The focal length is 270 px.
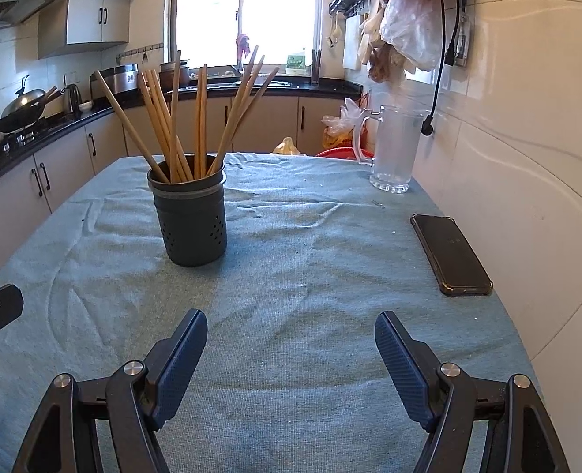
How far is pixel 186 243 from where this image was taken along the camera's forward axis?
0.876 ft

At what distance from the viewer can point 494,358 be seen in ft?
0.629

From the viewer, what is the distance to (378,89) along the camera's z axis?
1.029 meters

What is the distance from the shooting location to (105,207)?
379 millimetres

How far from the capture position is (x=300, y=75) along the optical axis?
172.8 centimetres

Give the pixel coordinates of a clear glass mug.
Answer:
(392, 148)

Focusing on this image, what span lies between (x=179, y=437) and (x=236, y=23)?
2.261 meters

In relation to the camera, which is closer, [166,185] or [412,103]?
[166,185]

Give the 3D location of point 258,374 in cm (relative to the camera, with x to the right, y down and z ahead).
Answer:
(-2.6, 10.8, 19.1)

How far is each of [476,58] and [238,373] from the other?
0.680 meters

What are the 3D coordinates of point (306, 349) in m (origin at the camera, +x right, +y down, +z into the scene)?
(0.013, 0.095, 0.213)

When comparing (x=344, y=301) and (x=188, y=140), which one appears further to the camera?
(x=188, y=140)

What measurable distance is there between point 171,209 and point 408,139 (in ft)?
1.288

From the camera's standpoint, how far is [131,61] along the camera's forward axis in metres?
1.535

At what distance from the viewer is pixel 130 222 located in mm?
346

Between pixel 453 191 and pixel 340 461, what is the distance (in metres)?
0.598

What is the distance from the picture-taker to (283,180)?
48.1 cm

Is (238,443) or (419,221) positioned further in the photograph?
(419,221)
